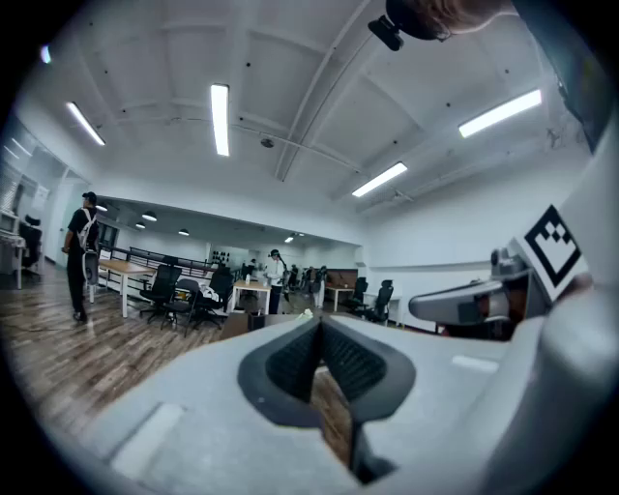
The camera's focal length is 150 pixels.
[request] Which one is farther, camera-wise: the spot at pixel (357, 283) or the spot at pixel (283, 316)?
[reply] The spot at pixel (357, 283).
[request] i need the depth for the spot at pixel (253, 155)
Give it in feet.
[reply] 9.6ft.
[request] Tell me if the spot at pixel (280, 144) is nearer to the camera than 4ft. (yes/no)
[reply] No.
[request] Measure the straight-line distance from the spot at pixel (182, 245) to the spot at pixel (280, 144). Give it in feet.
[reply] 16.9ft.
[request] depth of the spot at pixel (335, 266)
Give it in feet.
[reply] 19.5ft.
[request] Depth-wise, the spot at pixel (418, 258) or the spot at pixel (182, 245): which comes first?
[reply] The spot at pixel (418, 258).
